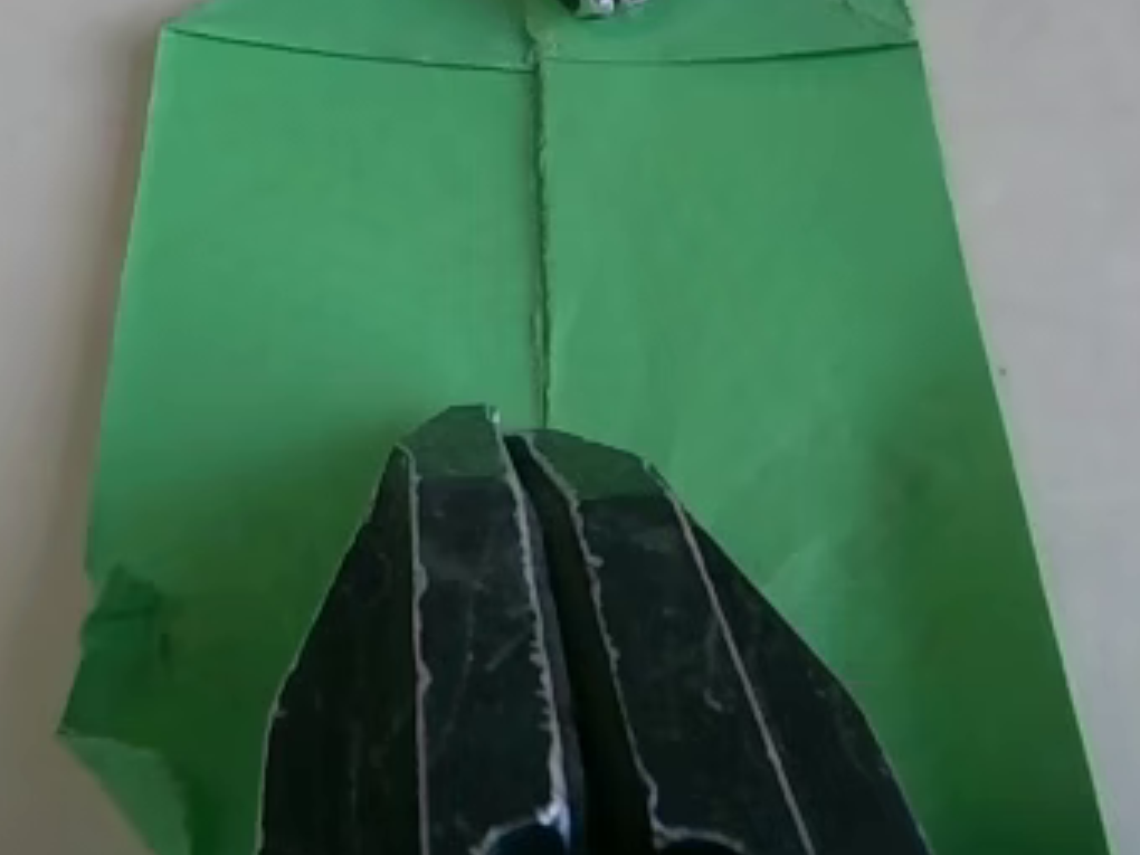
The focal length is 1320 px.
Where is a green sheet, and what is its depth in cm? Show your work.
Position in the image: (658, 229)
Edges: (103, 436), (957, 248)
Size in the image = √((957 − 103)² + (436 − 248)²) = 874 px
Real size ≈ 7.3 cm
Depth = focal length × real size ÷ size in the image = 1320 × 7.3 ÷ 874 = 11.0 cm
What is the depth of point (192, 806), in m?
0.092
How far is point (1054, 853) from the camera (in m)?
0.088
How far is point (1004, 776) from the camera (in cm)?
9.1
